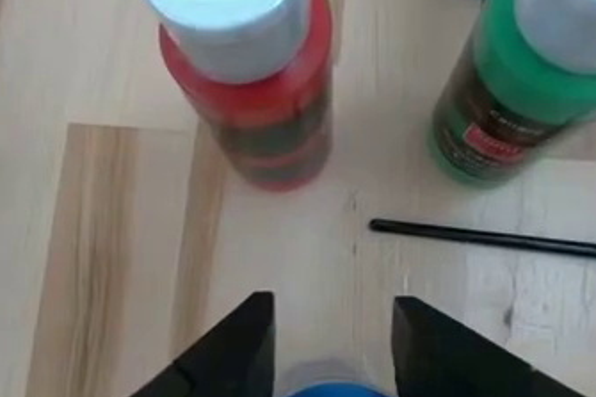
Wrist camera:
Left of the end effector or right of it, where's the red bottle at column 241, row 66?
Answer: It's left for the red bottle at column 241, row 66.
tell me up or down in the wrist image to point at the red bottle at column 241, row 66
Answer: Up, in the camera frame.
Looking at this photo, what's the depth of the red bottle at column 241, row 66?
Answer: Looks like 9.7cm.
